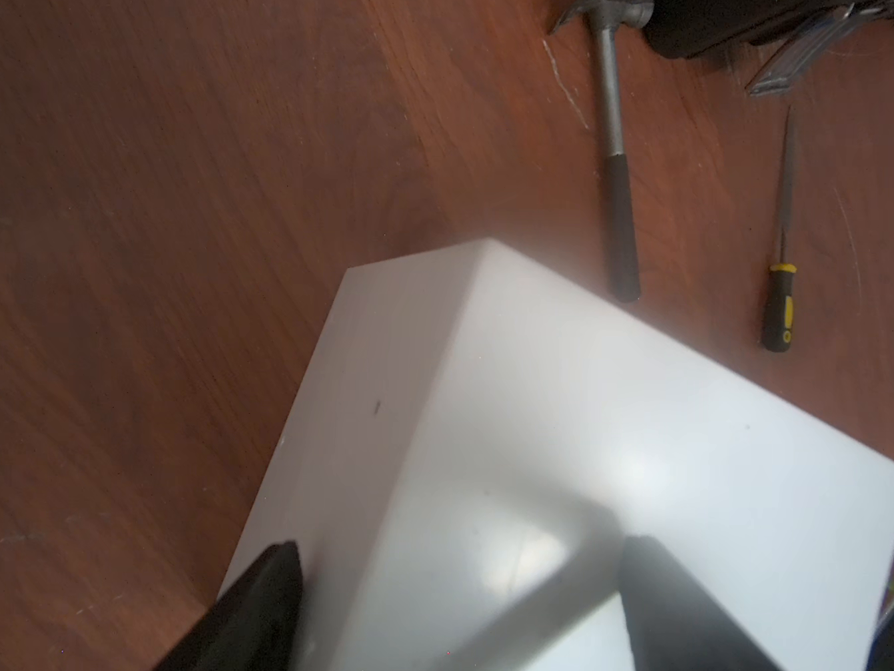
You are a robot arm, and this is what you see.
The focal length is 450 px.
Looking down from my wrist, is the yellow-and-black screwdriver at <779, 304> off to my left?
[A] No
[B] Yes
[A]
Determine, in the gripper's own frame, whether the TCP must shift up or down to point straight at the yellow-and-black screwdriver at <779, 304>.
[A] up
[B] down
[B]
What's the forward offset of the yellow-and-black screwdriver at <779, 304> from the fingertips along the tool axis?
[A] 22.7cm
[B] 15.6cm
[A]
